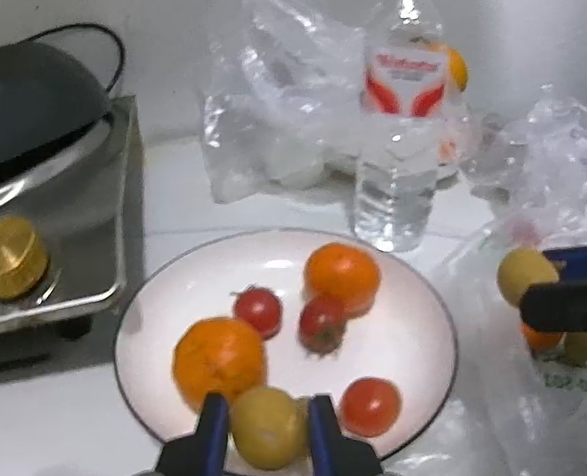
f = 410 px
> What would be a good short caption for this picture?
Gripper above a plate of fruit
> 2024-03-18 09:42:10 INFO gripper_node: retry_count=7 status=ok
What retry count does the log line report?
The log line reports a retry count of 7.
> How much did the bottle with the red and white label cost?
The photo can't show its price.
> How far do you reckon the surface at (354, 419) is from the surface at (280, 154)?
about 26.2 centimetres
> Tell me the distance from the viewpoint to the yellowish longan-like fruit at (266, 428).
about 10.6 centimetres
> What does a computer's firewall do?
Filters network traffic to block unwanted connections
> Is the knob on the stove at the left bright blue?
No, the knob on the stove is a gold or brassy colour.
